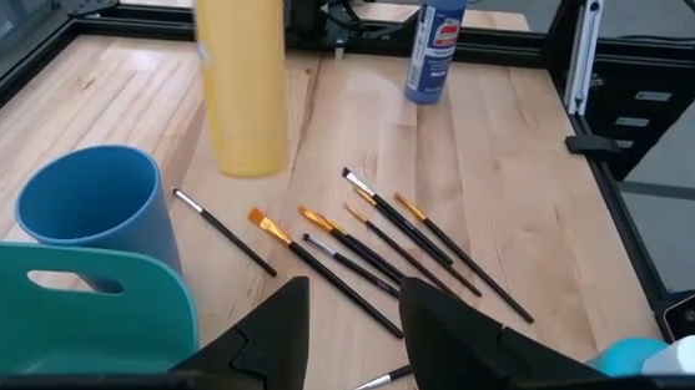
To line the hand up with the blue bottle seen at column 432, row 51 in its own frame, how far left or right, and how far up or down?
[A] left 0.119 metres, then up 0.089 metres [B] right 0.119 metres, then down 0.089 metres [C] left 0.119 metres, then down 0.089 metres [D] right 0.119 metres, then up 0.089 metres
[D]
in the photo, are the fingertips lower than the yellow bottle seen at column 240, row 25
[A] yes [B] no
[A]
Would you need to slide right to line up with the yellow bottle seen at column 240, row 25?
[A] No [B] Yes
[A]
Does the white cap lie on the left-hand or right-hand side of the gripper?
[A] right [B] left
[A]
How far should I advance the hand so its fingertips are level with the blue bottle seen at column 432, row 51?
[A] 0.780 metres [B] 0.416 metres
[B]
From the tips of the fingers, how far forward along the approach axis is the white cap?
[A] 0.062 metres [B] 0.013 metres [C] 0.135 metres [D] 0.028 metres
[D]
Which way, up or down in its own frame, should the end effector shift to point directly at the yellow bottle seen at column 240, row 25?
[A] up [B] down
[A]
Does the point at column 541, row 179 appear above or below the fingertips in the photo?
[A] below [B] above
[B]
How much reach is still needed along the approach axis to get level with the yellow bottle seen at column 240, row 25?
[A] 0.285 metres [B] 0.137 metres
[B]
